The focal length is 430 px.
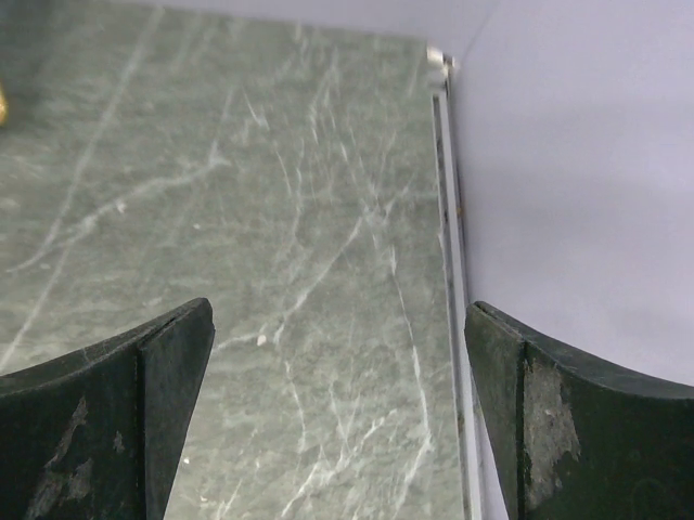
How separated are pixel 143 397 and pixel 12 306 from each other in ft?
1.279

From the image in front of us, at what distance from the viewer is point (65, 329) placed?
38.7 centimetres

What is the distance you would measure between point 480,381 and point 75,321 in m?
0.394

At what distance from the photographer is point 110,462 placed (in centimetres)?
8.4

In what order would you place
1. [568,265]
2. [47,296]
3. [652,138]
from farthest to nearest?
[47,296] > [568,265] > [652,138]

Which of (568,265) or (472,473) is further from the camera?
(472,473)

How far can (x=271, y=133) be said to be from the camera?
47.7 centimetres

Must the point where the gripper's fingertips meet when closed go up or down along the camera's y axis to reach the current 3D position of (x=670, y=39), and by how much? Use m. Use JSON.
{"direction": "up", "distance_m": 0.150}

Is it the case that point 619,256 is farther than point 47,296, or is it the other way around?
point 47,296

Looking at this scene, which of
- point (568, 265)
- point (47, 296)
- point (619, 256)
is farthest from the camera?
point (47, 296)

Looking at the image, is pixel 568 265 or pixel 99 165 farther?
pixel 99 165

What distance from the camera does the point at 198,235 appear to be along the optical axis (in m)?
0.432

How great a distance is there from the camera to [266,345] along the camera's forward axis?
41.6 centimetres

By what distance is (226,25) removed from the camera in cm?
50.3

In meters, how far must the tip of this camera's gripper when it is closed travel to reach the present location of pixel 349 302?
0.294

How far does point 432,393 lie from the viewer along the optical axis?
1.420 feet

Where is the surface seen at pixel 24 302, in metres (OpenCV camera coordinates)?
(-0.303, 0.042, 0.386)

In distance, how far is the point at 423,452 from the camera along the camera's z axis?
41.6cm

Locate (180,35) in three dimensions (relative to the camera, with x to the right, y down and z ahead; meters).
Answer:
(-0.202, -0.257, 0.489)

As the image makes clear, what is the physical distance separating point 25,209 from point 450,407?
1.515 feet

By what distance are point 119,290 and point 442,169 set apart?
1.228 ft

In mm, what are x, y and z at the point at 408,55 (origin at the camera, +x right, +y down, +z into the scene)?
(68, -256, 541)

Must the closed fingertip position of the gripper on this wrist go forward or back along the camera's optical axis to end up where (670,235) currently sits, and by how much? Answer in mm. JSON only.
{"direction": "forward", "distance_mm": 104}

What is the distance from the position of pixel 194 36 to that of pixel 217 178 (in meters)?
0.182

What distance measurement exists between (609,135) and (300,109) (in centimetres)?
32.0

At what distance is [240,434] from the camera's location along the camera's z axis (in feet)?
1.280

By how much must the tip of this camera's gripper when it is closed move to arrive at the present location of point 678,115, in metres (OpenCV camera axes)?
(0.196, -0.101, 0.102)
